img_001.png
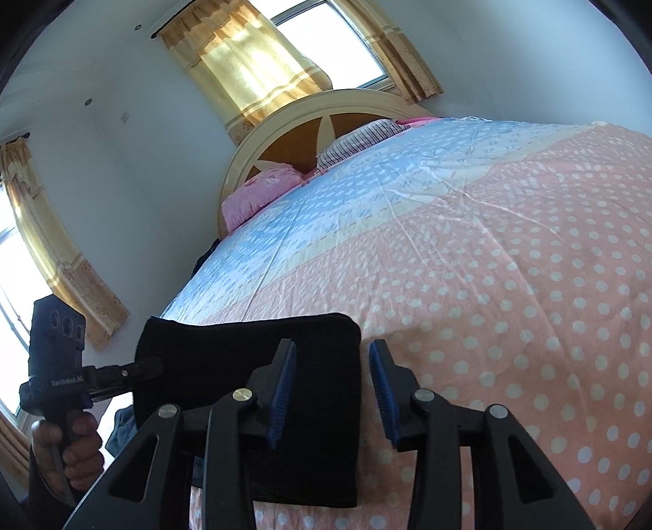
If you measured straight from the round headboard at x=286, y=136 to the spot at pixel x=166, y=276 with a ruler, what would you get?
~5.0 feet
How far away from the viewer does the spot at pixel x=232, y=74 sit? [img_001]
~4.8 feet
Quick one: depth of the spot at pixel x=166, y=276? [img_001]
~6.3 feet
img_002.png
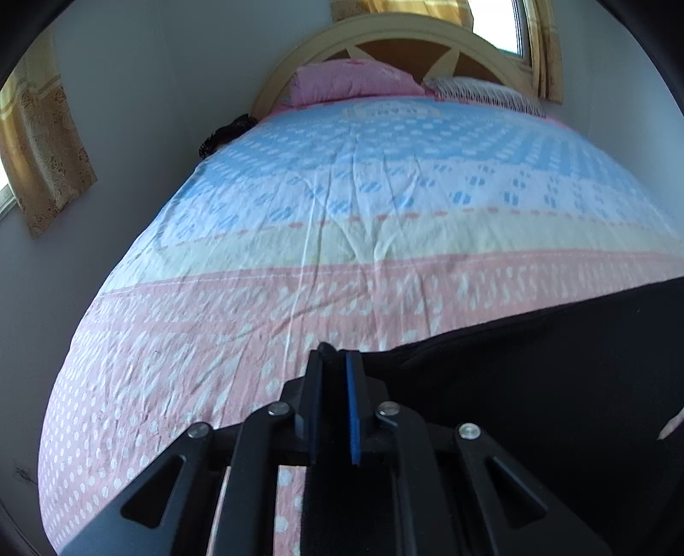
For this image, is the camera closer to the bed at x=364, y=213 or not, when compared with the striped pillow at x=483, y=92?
Yes
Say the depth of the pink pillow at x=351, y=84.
~2.8 feet
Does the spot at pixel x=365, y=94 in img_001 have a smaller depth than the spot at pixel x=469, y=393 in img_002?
No
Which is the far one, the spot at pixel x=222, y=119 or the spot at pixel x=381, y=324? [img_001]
The spot at pixel x=222, y=119
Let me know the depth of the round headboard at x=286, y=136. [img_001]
~5.6 feet
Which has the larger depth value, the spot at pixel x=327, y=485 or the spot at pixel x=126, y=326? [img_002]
The spot at pixel x=126, y=326
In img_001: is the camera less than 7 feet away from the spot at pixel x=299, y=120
Yes
